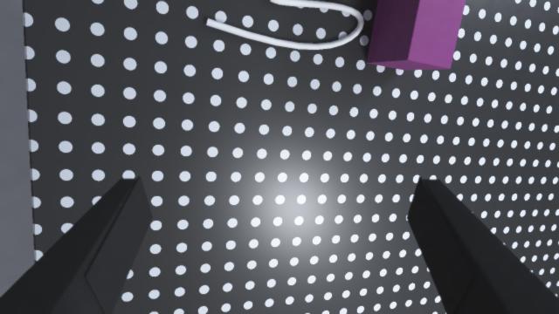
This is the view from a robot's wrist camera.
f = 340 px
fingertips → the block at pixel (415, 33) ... 23.1 centimeters
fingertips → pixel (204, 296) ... 27.3 centimeters
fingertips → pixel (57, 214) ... 25.3 centimeters
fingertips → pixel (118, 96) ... 22.1 centimeters
